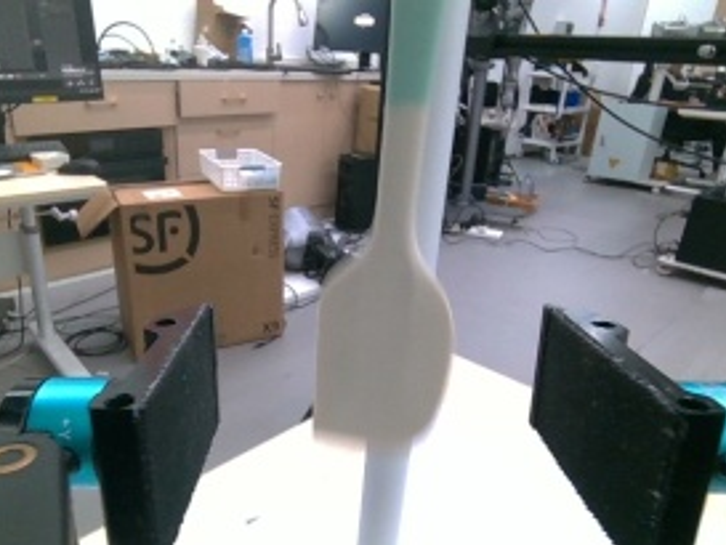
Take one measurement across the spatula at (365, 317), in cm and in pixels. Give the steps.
Real size ≈ 3.8 cm
Edge pixels: (319, 315), (452, 321)
Apparent size = √((452 − 319)² + (321 − 315)²) = 133 px
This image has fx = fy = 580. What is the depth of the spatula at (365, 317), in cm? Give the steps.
Depth = focal length × real size / apparent size = 580 × 3.8 / 133 = 16.6 cm
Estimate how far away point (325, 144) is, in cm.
319.8
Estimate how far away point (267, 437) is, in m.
1.557
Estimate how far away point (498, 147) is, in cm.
379.0
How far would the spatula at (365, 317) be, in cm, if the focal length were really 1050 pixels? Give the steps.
Depth = focal length × real size / apparent size = 1050 × 3.8 / 133 = 30.0 cm
